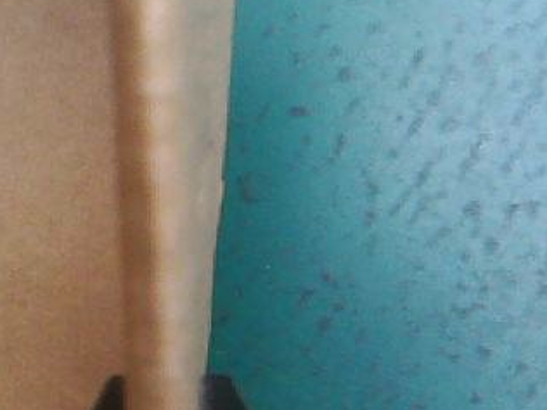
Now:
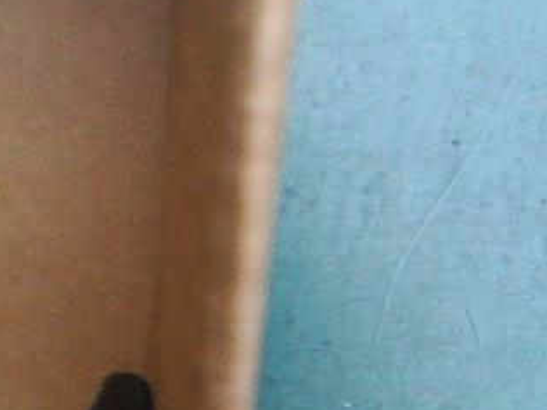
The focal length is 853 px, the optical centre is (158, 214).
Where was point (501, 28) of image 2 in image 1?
out of view
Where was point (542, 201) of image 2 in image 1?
out of view
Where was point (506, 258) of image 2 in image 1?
out of view
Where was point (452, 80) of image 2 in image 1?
out of view
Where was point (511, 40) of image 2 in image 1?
out of view
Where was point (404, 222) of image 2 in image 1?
out of view
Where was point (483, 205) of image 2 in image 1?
out of view
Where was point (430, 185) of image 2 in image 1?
out of view
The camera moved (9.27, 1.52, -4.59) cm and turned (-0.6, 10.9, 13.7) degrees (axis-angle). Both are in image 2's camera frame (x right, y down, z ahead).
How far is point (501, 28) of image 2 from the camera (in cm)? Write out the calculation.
Match in image 1: out of view, so can't triangulate
Depth by eye ≈ 27.0 cm
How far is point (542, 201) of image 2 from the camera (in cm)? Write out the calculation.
Match in image 1: out of view, so can't triangulate
Depth by eye ≈ 26.8 cm
